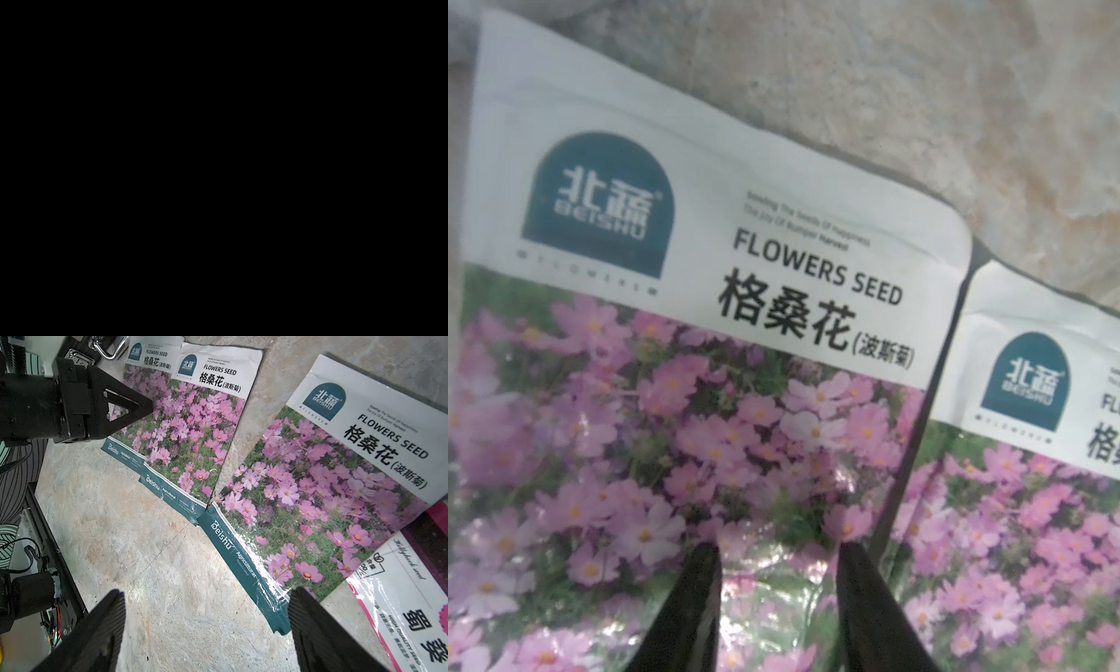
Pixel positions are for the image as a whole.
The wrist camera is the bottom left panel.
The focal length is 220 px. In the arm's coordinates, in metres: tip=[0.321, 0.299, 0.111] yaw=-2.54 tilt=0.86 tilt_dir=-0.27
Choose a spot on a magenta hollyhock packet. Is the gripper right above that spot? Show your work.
Magenta hollyhock packet: pixel (442, 603)
Spot straight below the gripper: (276, 561)
Gap right in the picture ≈ 0.090 m
Gap up in the picture ≈ -0.011 m
Picture right, in the arm's axes = (cos(yaw), sin(yaw)) = (cos(-2.54), sin(-2.54)) = (-0.824, -0.566)
Picture up, in the arm's axes = (-sin(yaw), cos(yaw)) = (0.566, -0.824)
Move = gap right · picture right + gap up · picture up = 0.090 · (-0.824, -0.566) + (-0.011) · (0.566, -0.824) = (-0.080, -0.042) m
Target = tip + move = (0.321, 0.299) + (-0.080, -0.042) = (0.241, 0.257) m
Length of the move = √((-0.080)² + (-0.042)²) = 0.090 m
Lined up (within 0.02 m)? 0.090 ≥ 0.02, so no
